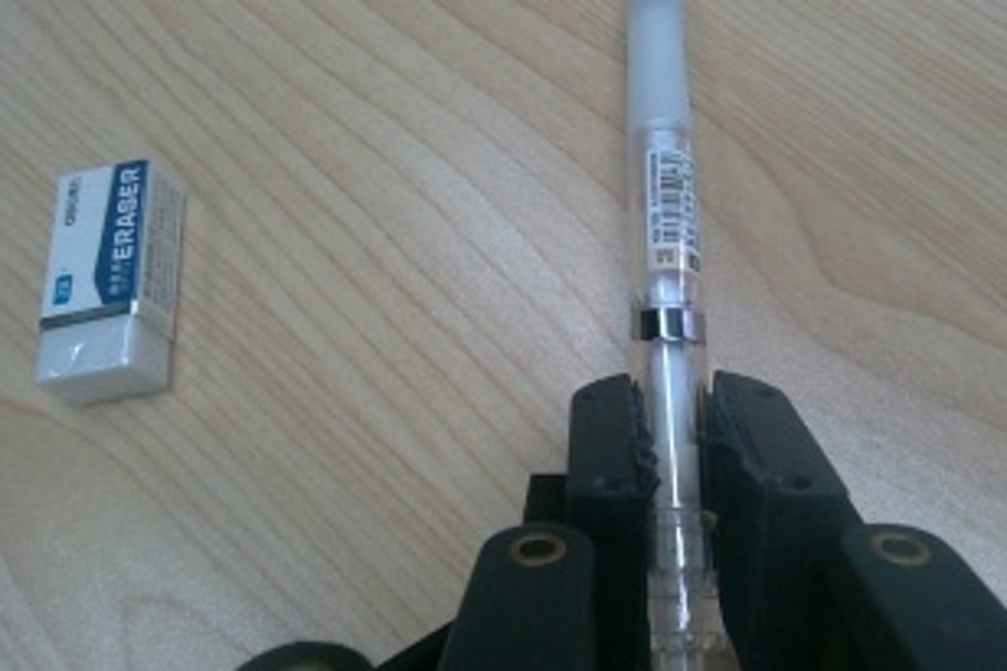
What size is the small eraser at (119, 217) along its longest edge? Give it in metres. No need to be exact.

close to 0.04 metres

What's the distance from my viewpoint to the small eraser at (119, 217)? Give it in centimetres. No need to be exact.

About 13 centimetres from the camera.

